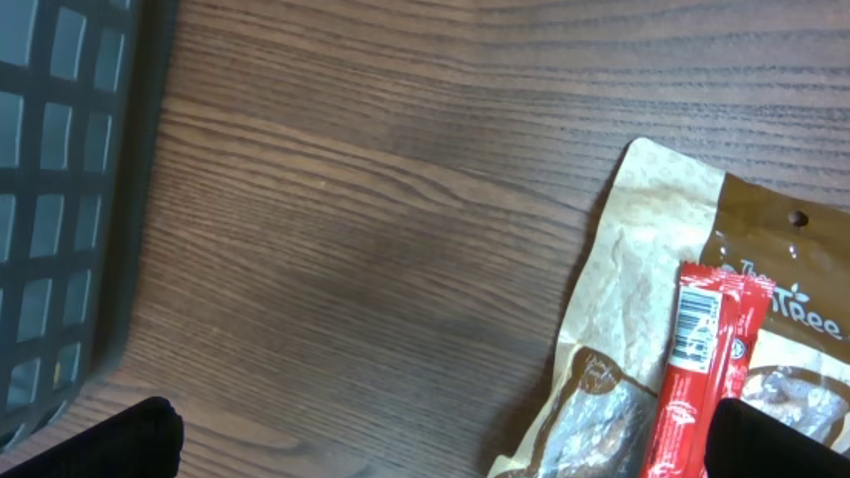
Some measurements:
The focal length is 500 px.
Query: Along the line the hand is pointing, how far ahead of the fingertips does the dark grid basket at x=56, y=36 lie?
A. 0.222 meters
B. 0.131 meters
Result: B. 0.131 meters
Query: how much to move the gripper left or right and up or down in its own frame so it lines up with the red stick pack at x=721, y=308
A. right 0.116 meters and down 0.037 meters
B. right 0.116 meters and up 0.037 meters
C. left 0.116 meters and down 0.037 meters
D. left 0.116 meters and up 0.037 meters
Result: A. right 0.116 meters and down 0.037 meters
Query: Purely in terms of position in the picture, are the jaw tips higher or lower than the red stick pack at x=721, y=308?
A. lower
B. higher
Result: A. lower
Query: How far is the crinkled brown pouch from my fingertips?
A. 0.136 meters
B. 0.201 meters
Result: B. 0.201 meters
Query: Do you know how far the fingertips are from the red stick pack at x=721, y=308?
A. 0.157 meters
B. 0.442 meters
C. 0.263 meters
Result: A. 0.157 meters
